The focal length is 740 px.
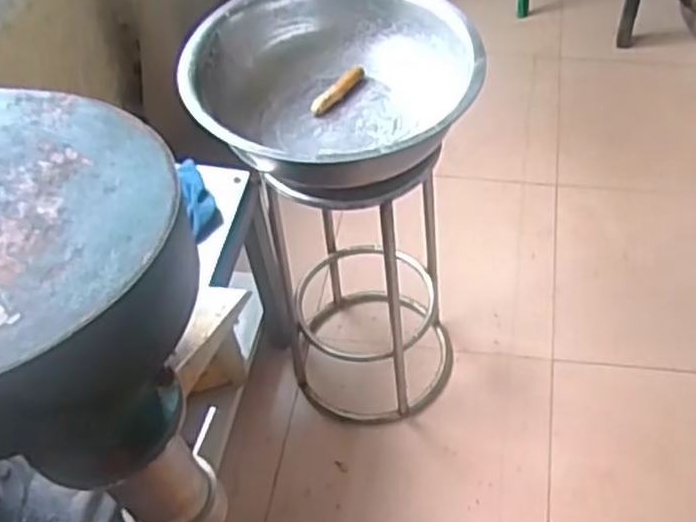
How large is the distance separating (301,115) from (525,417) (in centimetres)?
84.0

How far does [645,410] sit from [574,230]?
1.889ft

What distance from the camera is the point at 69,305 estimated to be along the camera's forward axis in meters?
0.43

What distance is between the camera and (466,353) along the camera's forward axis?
5.682ft

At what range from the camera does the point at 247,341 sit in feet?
5.51

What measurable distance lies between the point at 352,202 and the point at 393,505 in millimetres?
681

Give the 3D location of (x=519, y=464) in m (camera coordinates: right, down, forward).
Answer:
(0.375, 0.444, 1.542)

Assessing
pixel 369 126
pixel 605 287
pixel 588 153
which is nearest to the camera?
pixel 369 126

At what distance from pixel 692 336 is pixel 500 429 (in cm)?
55.9

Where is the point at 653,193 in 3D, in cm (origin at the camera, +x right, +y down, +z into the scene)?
(88.6, -19.5, 207.6)

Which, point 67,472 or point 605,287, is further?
point 605,287

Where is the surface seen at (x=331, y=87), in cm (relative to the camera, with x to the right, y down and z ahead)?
(-2.2, -28.4, 126.6)

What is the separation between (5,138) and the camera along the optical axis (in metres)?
0.55

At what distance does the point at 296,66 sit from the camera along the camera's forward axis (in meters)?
1.28

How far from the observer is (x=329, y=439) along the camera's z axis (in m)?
1.62

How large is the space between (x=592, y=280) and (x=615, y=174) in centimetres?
43.8

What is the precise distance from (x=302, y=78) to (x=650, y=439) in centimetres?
106.8

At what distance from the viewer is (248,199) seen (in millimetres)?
1411

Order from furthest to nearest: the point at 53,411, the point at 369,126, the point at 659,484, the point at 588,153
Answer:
1. the point at 588,153
2. the point at 659,484
3. the point at 369,126
4. the point at 53,411

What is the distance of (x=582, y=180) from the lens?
2.13 metres

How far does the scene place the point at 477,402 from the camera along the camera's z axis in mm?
1646

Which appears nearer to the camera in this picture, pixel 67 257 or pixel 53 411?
pixel 67 257
